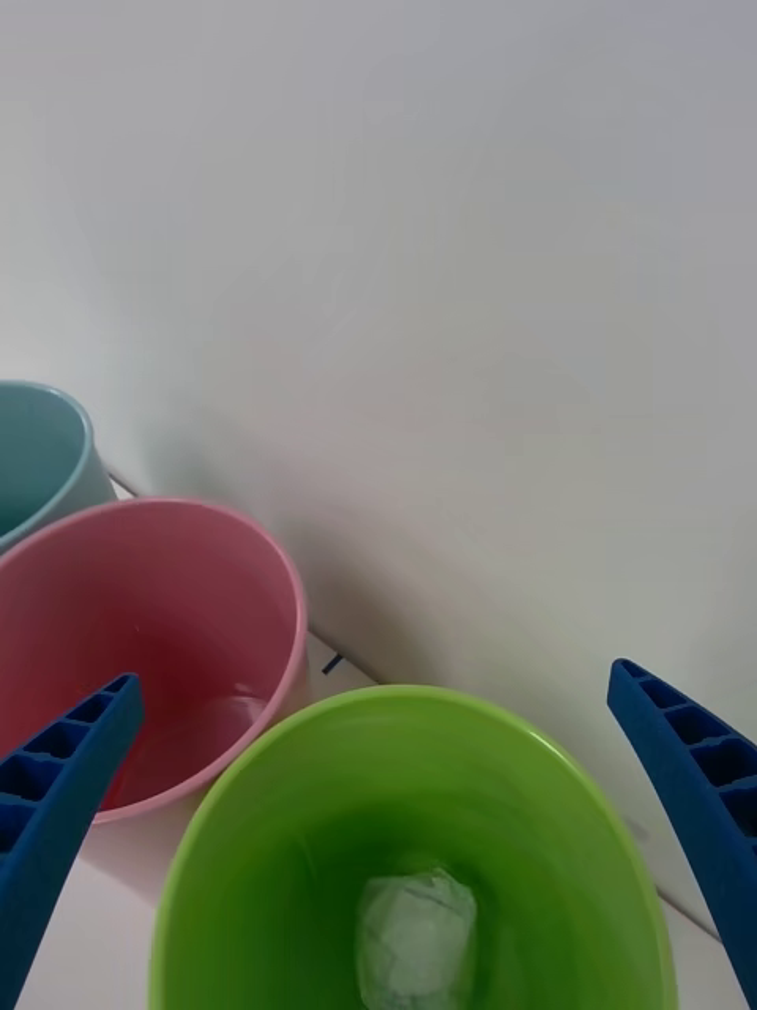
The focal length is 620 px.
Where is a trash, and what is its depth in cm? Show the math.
Pixel: (417, 933)
Edges: (355, 939), (475, 939)
Span in the image = 475 - 355 = 120 px
Real span ≈ 6.7 cm
Depth = focal length · real span / span in the image = 620 · 6.7 / 120 = 34.6 cm
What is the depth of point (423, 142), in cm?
23.4
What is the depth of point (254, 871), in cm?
27.6
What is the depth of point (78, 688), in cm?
37.5
